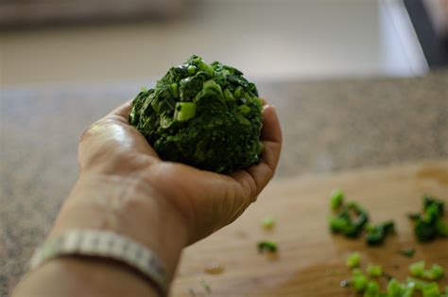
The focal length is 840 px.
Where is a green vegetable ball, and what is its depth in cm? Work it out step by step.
Position in the image: (201, 116)
Endpoints: (134, 98), (260, 132)
Span in pixels = √((260 - 134)² + (132 - 98)²) = 131 px
True span ≈ 6.8 cm
Depth = focal length · true span / span in pixels = 840 · 6.8 / 131 = 43.6 cm
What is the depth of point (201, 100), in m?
0.43
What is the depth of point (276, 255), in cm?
55.2
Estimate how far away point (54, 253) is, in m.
0.37
